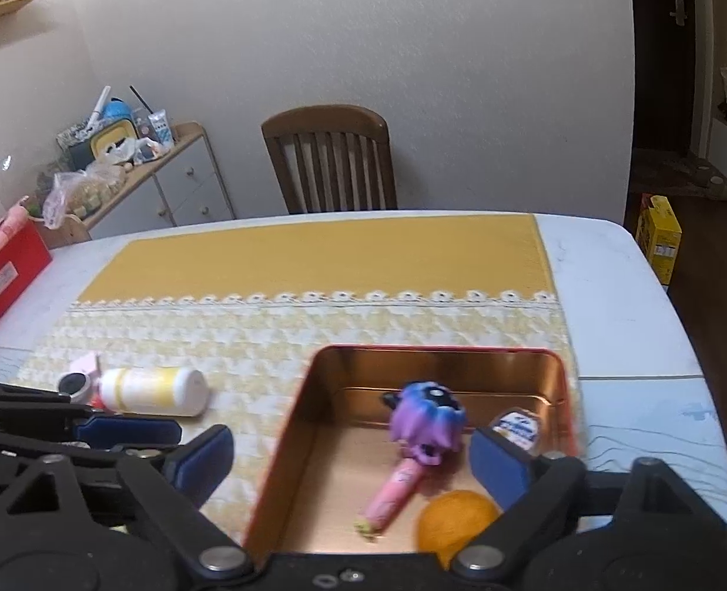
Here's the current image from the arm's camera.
Q: From where the camera stands, is the spot at pixel x=616, y=113 or the spot at pixel x=657, y=154 closer?
A: the spot at pixel x=616, y=113
Q: Please identify which of the spot at pixel x=114, y=123 and the spot at pixel x=23, y=422 is nearest the camera.
A: the spot at pixel x=23, y=422
Q: Which sits closer to the camera, the spot at pixel x=239, y=3 or the spot at pixel x=367, y=544, in this frame?
A: the spot at pixel x=367, y=544
Q: Could you tell me how far apart the spot at pixel x=657, y=154 and the spot at pixel x=367, y=544 really are? [centimetres]
A: approx. 299.9 cm
Q: Range to the spot at pixel x=418, y=488? [centimetres]
A: approx. 28.1 cm
